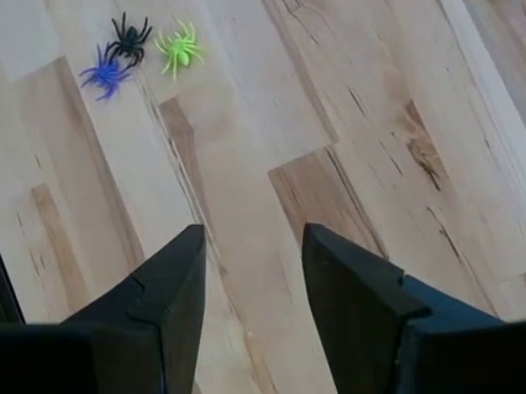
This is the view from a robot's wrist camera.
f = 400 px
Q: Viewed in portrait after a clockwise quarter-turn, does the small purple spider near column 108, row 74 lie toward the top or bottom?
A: Top
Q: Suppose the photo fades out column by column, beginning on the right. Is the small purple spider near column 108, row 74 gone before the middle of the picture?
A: No
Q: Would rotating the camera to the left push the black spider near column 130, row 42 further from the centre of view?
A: No
